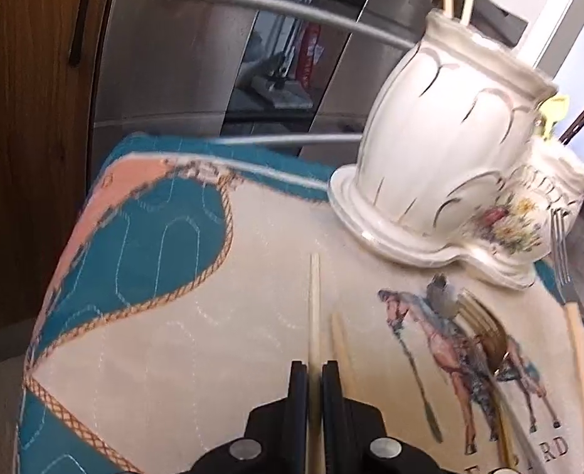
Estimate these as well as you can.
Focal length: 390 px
Find the distance between point x=285, y=70 and the camera.

Maybe 570 millimetres.

Which of the two, point x=562, y=308 or point x=253, y=390, is further from the camera?

That's point x=562, y=308.

Camera distance of the gold fork? It may not be in the frame, in which case answer not visible.

234 millimetres.

